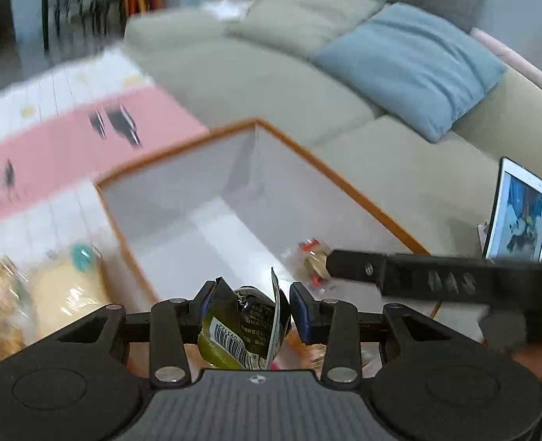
Is the beige sofa at [255, 85] or pixel [282, 42] the nearer one?
The beige sofa at [255, 85] is nearer the lens.
So how far away from us is pixel [163, 362] in this picture?
About 2.5 inches from the camera.
Depth estimate for the blue cushion at [412, 66], please.
Somewhere near 23.3 inches.
If I'm looking through this camera, how far away is pixel [296, 112]?
About 23.4 inches from the camera.
